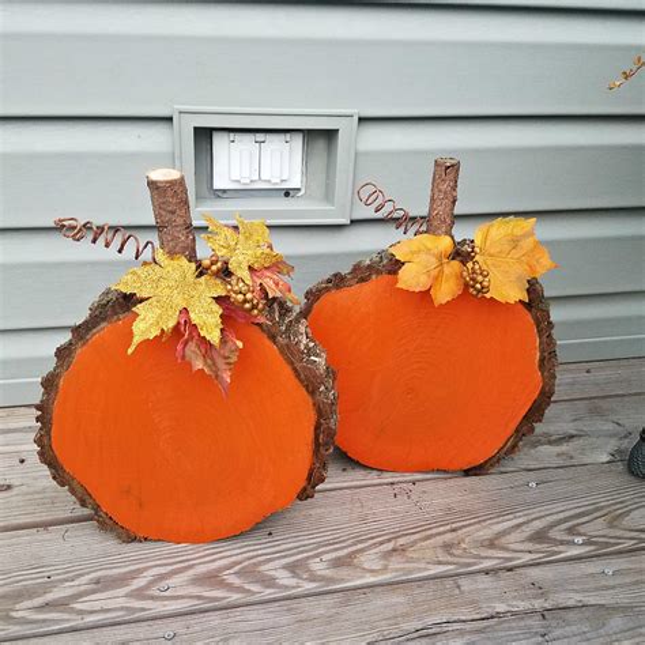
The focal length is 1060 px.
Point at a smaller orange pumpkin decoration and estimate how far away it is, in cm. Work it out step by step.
Pixel: (440, 342)
Endpoints: (407, 470), (459, 165)
Size in the image = sqrt((459 - 407)**2 + (470 - 165)**2) = 309 px
Real size ~ 32.8 cm
Depth = focal length * real size / size in the image = 1060 * 32.8 / 309 = 112.5 cm
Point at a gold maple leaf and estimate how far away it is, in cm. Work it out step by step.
Pixel: (172, 298)
Endpoints: (114, 285), (221, 309)
Size in the image = sqrt((221 - 114)**2 + (309 - 285)**2) = 110 px
Real size ~ 9.9 cm
Depth = focal length * real size / size in the image = 1060 * 9.9 / 110 = 95.4 cm
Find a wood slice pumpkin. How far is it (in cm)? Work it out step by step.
Pixel: (185, 421)
Endpoints: (41, 415), (332, 423)
Size in the image = sqrt((332 - 41)**2 + (423 - 415)**2) = 291 px
Real size ~ 28.2 cm
Depth = focal length * real size / size in the image = 1060 * 28.2 / 291 = 102.7 cm
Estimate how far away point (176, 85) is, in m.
1.150
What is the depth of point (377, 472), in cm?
119.8
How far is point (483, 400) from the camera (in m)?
1.155
